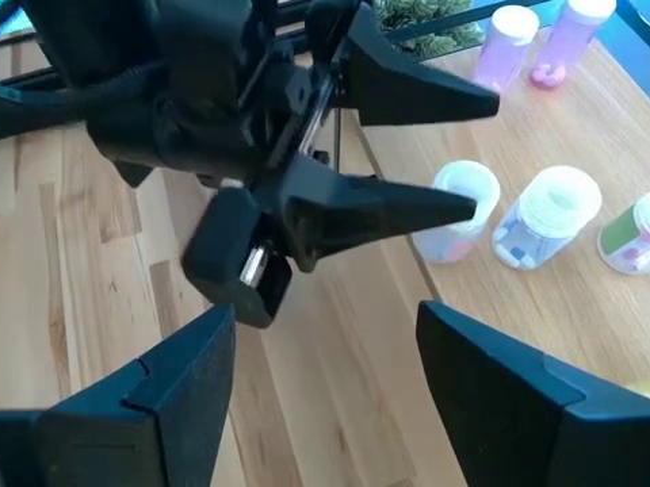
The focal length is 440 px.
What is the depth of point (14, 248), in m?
0.452
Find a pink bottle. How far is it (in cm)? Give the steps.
Pixel: (546, 79)
Endpoints: (553, 27), (584, 49)
Size in the image = √((584 − 553)² + (49 − 27)²) = 38 px
True size ≈ 2.5 cm
Depth = focal length × true size ÷ size in the image = 440 × 2.5 ÷ 38 = 28.9 cm
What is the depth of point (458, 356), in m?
0.085
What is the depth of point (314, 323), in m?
0.399
